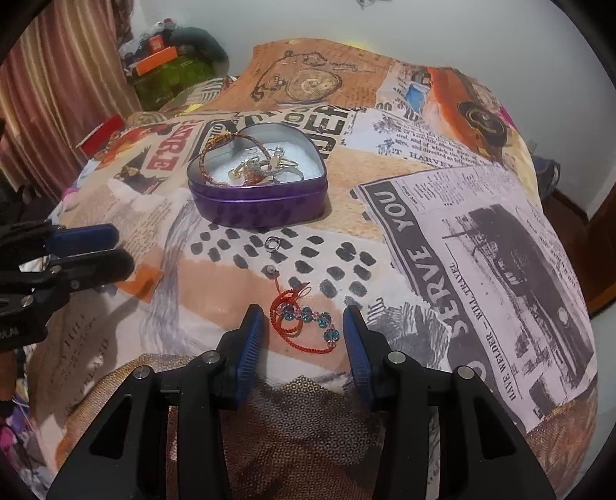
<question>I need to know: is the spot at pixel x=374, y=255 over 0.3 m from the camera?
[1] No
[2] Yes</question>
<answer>[1]</answer>
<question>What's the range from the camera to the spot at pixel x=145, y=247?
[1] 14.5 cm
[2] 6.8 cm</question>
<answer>[1]</answer>
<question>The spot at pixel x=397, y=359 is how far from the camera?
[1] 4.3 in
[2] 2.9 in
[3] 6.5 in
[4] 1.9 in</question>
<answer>[2]</answer>
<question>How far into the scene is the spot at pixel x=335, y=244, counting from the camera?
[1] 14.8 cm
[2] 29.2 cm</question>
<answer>[1]</answer>
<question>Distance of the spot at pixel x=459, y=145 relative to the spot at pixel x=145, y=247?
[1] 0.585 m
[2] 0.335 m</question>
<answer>[2]</answer>
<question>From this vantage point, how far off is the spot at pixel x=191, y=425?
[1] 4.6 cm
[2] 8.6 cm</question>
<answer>[1]</answer>
